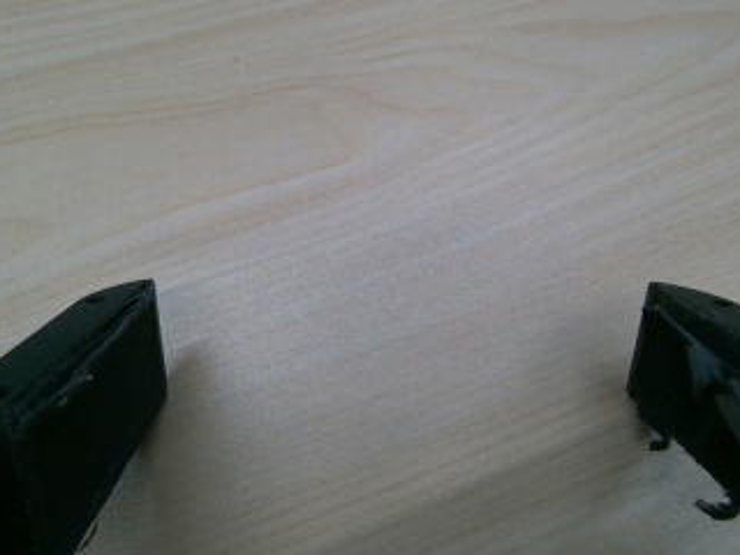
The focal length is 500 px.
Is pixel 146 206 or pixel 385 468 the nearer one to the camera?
pixel 385 468

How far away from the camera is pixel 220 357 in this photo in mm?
104

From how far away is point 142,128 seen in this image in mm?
130

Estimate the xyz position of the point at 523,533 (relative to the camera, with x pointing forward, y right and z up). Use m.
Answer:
(0.091, 0.028, -0.046)

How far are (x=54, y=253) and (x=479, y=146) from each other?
0.348ft

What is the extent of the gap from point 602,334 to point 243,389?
76mm

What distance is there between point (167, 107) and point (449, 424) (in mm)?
108

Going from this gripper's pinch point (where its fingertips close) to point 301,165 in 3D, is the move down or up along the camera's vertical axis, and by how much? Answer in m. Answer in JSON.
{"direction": "up", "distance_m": 0.036}

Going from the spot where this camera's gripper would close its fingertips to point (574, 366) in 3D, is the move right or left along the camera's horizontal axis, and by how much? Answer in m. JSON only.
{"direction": "right", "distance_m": 0.036}

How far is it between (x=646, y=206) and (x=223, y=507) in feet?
0.376

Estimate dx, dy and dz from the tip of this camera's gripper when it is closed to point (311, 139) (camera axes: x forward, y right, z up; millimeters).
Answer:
(15, -21, 43)

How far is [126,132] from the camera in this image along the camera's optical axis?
12.9 centimetres

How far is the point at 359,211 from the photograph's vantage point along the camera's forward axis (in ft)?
0.394

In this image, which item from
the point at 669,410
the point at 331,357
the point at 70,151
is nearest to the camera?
the point at 669,410

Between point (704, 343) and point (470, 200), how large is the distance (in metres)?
0.061

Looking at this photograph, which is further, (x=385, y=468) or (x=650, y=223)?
(x=650, y=223)

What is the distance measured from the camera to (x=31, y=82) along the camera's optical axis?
0.446ft

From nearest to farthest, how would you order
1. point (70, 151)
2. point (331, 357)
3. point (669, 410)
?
point (669, 410) < point (331, 357) < point (70, 151)

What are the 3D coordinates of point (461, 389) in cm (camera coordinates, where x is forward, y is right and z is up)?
(10.2, 1.8, -2.3)

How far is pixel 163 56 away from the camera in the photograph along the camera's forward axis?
0.462ft

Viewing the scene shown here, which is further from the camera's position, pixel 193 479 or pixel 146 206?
pixel 146 206

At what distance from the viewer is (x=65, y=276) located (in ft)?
0.364

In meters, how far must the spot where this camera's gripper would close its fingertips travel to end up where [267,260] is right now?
0.032

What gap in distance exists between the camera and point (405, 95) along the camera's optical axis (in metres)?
0.136

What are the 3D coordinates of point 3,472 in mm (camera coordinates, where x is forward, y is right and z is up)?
(55, -42, -22)

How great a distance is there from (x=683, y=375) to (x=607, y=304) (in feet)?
0.115

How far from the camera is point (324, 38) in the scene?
0.477ft
